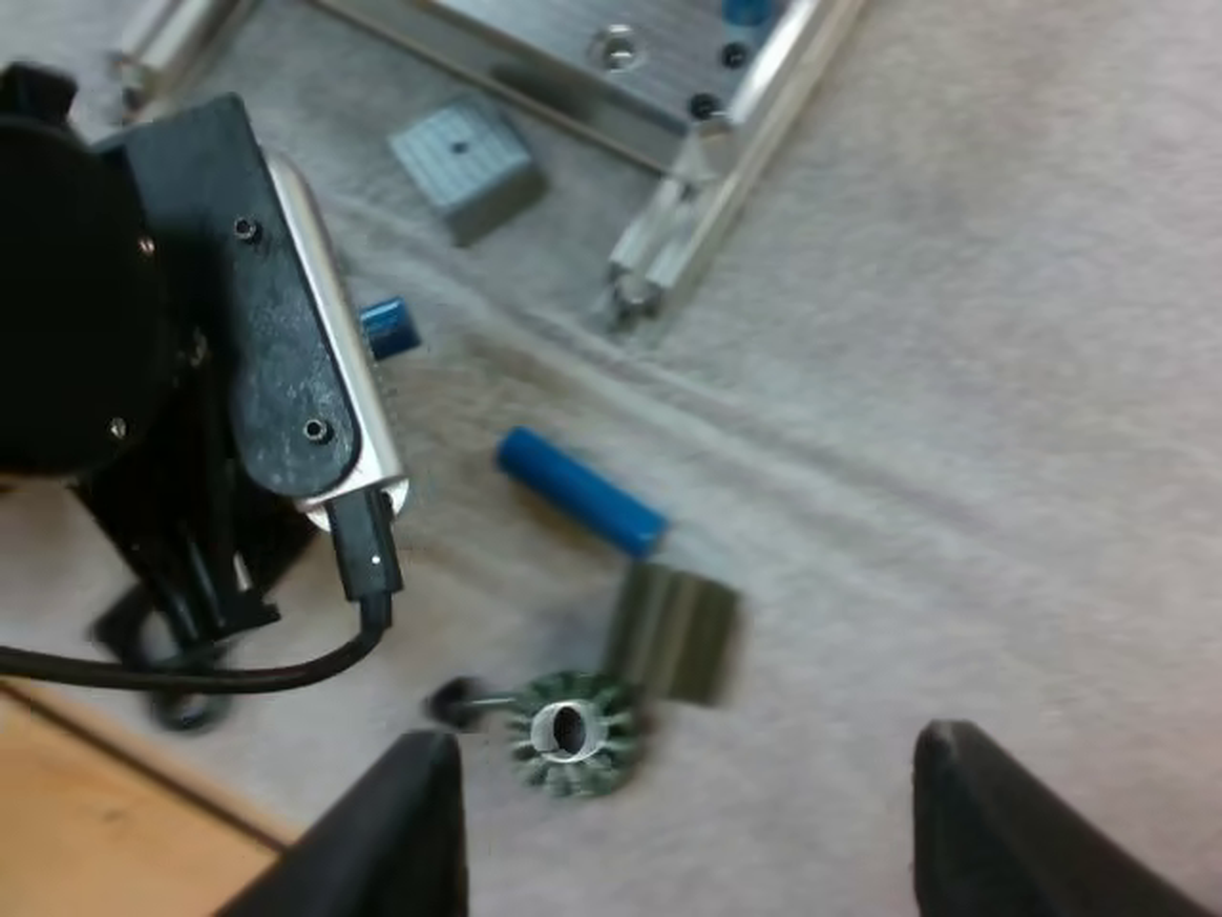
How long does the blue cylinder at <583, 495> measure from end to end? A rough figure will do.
About 7 cm.
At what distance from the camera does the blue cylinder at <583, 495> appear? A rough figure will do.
Its depth is about 41 cm.
